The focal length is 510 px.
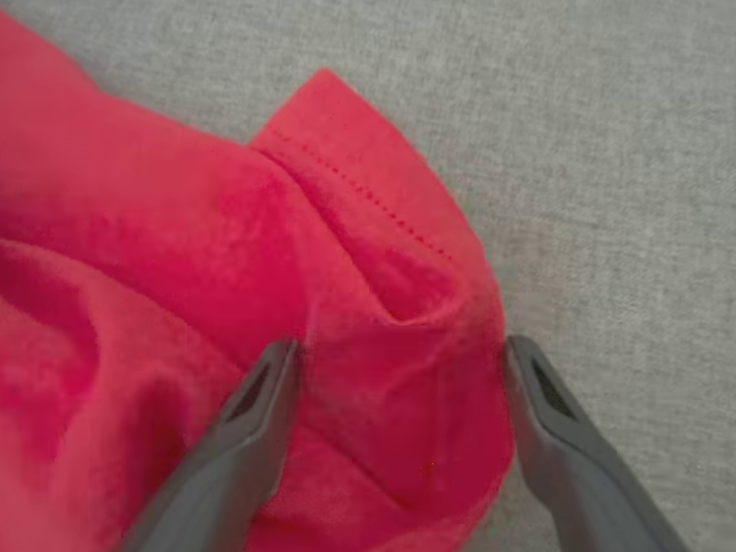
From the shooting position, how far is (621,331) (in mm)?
102

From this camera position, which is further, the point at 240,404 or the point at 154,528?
the point at 240,404

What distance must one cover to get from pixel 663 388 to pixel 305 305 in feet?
0.251

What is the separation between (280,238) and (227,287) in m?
0.015

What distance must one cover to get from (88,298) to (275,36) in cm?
8.2

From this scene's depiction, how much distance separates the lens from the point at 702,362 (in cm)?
9.8

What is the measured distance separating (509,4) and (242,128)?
2.99 inches

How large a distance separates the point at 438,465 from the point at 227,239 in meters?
0.064

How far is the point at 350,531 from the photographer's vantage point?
96mm

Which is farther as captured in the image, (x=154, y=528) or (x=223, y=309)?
(x=223, y=309)

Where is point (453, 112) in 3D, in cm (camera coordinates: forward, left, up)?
(12.6, -2.1, 3.9)

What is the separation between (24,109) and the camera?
0.424 feet

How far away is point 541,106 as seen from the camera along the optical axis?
12.4 centimetres

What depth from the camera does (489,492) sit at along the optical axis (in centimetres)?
9.7

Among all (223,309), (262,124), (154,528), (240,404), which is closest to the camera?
(154,528)

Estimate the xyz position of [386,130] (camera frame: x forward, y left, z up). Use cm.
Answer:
(11.2, -0.4, 3.0)

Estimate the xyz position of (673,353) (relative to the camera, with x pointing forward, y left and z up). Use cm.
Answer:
(9.9, -6.5, -1.6)

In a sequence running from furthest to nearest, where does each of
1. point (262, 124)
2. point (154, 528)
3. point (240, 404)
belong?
point (262, 124) → point (240, 404) → point (154, 528)

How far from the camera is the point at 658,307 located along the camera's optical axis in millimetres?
103

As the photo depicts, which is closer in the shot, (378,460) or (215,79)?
(378,460)

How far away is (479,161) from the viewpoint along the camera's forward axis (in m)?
0.120

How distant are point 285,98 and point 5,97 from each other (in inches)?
2.59

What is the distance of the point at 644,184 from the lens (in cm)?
11.3
